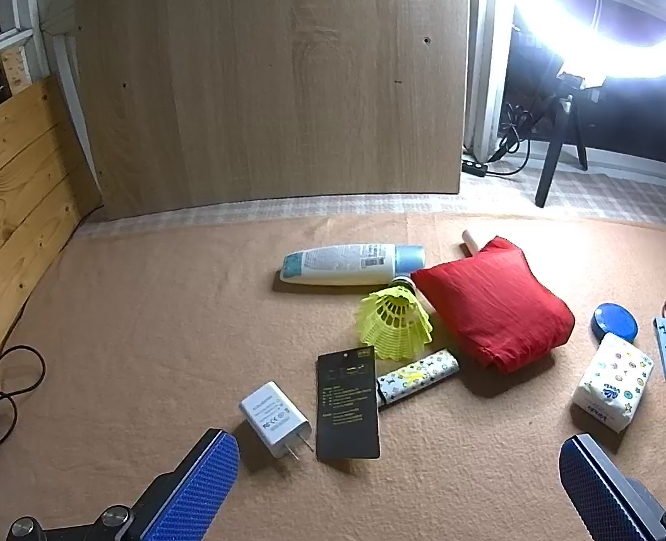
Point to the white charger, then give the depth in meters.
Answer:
[274,418], 0.250 meters

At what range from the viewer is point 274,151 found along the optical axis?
471 mm

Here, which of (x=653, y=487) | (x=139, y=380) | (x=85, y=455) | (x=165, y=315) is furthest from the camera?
(x=165, y=315)

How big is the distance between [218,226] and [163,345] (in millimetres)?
182

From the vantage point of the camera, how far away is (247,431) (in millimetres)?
267

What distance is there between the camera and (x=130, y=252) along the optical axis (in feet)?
1.516

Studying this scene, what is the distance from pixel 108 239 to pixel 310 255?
33.6cm

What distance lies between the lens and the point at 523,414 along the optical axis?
246 millimetres

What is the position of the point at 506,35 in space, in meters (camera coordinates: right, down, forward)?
(0.212, -0.325, 0.412)

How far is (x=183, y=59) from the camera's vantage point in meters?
0.413

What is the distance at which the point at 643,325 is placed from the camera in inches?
11.26

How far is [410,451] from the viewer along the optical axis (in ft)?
0.790

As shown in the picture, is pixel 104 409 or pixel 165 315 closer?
pixel 104 409

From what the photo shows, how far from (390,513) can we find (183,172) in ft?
1.539

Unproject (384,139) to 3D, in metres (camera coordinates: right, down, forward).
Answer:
(0.058, -0.160, 0.450)

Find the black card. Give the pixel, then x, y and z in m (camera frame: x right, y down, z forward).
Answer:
(348, 403), at (0.010, 0.095, 0.268)

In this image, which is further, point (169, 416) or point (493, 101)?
point (493, 101)

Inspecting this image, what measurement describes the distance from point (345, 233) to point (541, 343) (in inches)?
9.48

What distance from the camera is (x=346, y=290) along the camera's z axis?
36.4 centimetres
